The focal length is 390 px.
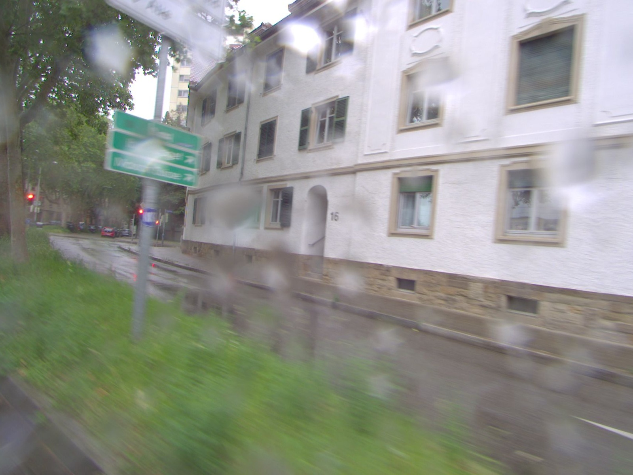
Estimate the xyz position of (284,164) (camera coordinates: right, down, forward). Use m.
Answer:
(-1.30, -2.89, 16.17)

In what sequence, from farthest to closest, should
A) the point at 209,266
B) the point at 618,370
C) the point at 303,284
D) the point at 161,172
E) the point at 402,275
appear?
the point at 209,266
the point at 303,284
the point at 402,275
the point at 618,370
the point at 161,172

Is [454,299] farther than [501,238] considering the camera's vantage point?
Yes

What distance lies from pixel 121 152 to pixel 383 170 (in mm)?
8934

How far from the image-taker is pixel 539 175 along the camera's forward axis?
8.80m

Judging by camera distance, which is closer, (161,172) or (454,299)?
(161,172)

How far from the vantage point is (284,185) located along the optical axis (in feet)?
52.5

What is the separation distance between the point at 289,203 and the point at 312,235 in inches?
61.9

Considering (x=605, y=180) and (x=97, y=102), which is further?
(x=605, y=180)

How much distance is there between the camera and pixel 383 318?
8333mm

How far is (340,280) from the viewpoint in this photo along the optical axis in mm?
13076

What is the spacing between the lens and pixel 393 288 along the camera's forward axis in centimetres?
1124

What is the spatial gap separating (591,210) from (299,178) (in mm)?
9794

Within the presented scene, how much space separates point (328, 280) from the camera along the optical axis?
13.5 m

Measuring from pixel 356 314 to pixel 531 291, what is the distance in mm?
3906

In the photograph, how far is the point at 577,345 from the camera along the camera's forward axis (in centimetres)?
656

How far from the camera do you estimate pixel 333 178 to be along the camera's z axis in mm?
13805

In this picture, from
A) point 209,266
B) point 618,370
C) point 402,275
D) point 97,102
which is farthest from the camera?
point 209,266

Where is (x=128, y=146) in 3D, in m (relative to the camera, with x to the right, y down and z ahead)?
(-1.93, -0.90, 4.06)

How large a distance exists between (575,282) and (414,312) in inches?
131

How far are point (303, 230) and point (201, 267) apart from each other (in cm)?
449

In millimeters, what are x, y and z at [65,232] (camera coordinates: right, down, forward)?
(-35685, -588, 56058)

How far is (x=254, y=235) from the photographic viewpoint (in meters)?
17.6
